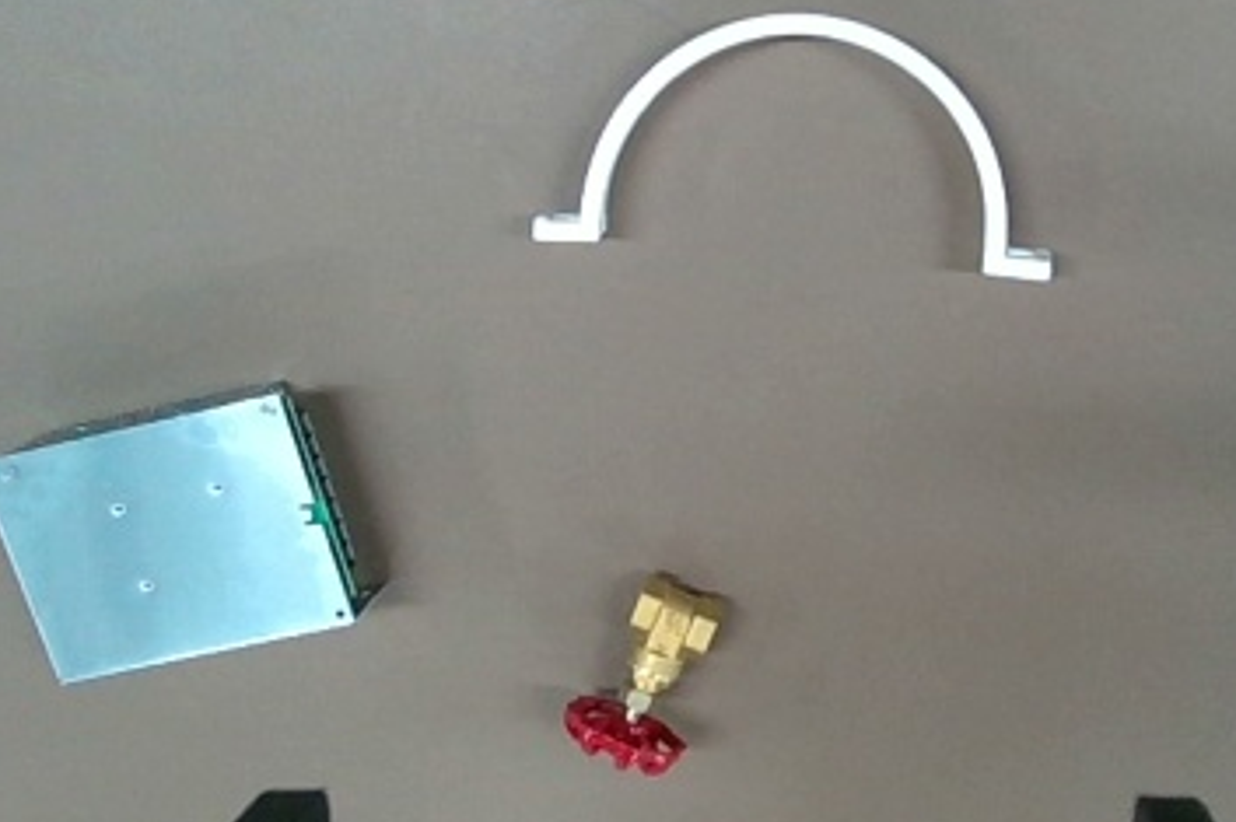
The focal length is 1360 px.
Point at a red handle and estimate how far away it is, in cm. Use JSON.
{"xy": [639, 743], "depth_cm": 55.8}
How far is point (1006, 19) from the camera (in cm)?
51.8
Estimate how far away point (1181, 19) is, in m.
0.517
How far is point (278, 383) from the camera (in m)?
0.547
